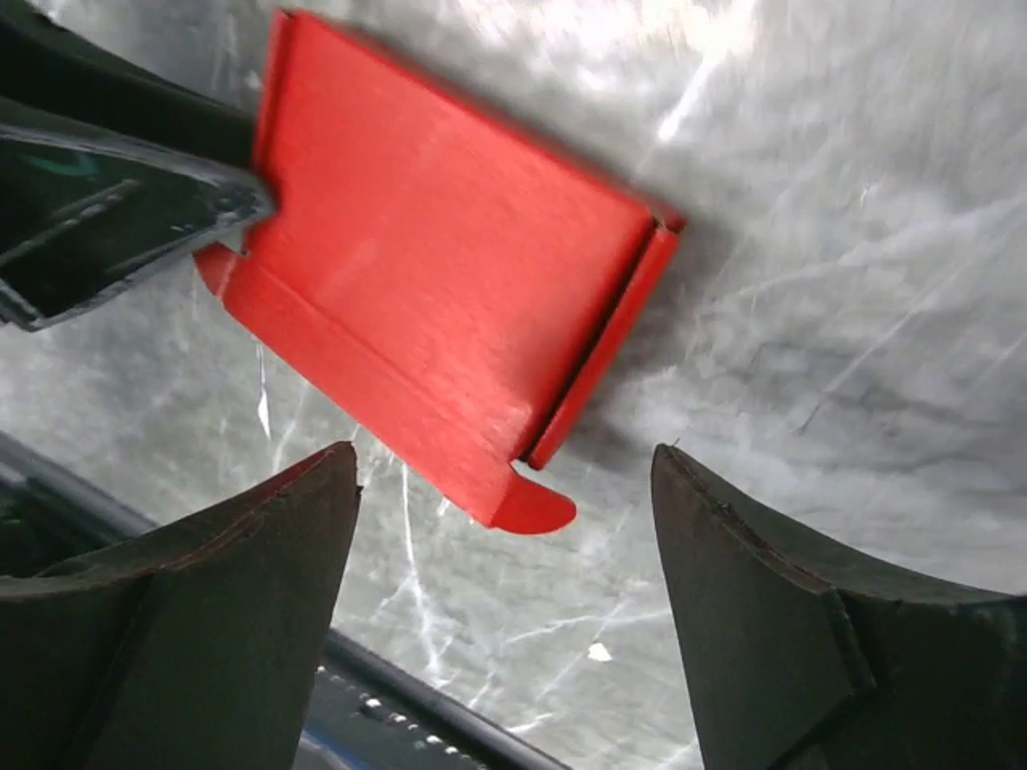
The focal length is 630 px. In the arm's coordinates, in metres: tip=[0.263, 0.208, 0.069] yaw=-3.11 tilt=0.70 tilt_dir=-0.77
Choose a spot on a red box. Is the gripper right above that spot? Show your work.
Red box: pixel (454, 279)
Going straight down, the gripper lands at: (562, 412)
Offset right in the image ≈ -0.033 m
Offset up in the image ≈ 0.034 m
Image right, in the arm's axes = (cos(yaw), sin(yaw)) = (cos(-3.11), sin(-3.11)) = (-1.000, -0.032)
Image up, in the arm's axes = (-sin(yaw), cos(yaw)) = (0.032, -1.000)
Move = offset right × image right + offset up × image up = -0.033 × (-1.000, -0.032) + 0.034 × (0.032, -1.000) = (0.034, -0.033) m
Goal = tip + move = (0.263, 0.208) + (0.034, -0.033) = (0.297, 0.175) m
Distance to move = √(0.034² + (-0.033)²) = 0.047 m
Lined up (within 0.02 m)? 0.047 ≥ 0.02, so no
